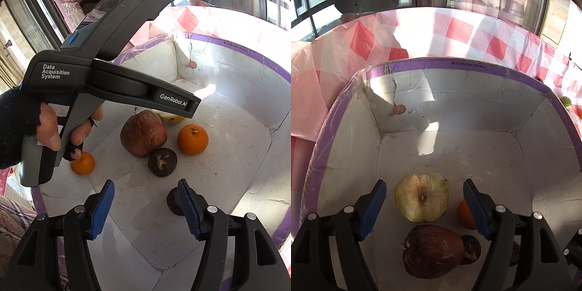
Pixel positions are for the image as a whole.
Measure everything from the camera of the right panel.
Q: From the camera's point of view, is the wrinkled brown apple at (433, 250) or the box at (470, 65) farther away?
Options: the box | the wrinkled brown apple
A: the box
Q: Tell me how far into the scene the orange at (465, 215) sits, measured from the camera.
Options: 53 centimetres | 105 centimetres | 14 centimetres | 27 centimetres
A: 14 centimetres
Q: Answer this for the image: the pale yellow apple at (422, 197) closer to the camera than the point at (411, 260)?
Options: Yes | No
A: No
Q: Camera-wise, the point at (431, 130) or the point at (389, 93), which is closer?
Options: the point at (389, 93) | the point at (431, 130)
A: the point at (389, 93)
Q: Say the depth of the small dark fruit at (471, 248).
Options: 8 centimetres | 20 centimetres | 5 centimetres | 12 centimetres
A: 12 centimetres
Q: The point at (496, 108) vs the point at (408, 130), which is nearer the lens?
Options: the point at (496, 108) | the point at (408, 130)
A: the point at (496, 108)
